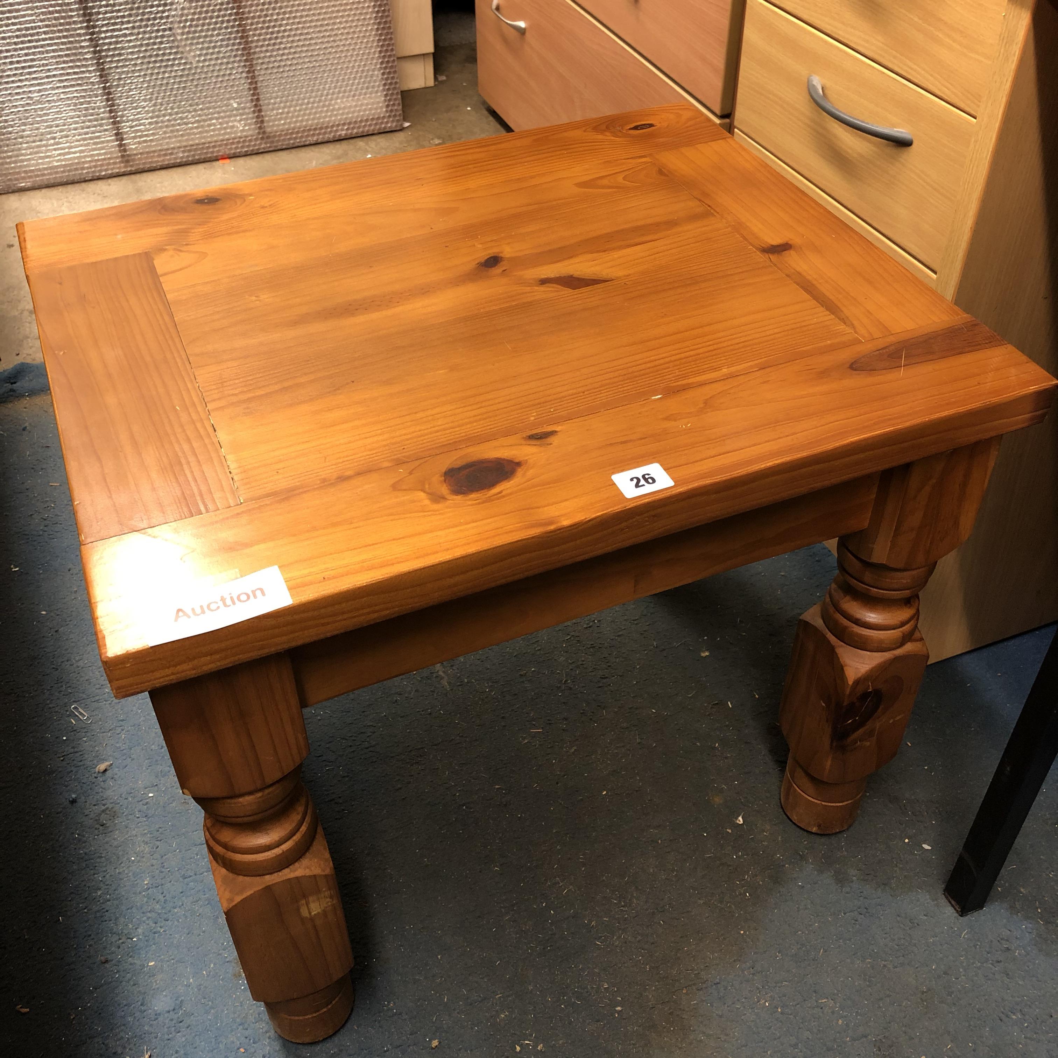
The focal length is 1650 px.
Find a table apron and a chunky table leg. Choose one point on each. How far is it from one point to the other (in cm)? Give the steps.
Table apron: pixel (573, 592), depth ≈ 102.2 cm
Chunky table leg: pixel (872, 636), depth ≈ 115.9 cm
Difference in the image plane ≈ 21.6 cm
Depth difference = 115.9 − 102.2 = 13.7 cm
Distance = √(difference in the image plane² + depth difference²) = √(21.6² + 13.7²) = 25.6 cm
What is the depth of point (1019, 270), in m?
1.24
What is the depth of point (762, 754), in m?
1.40
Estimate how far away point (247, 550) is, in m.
0.92
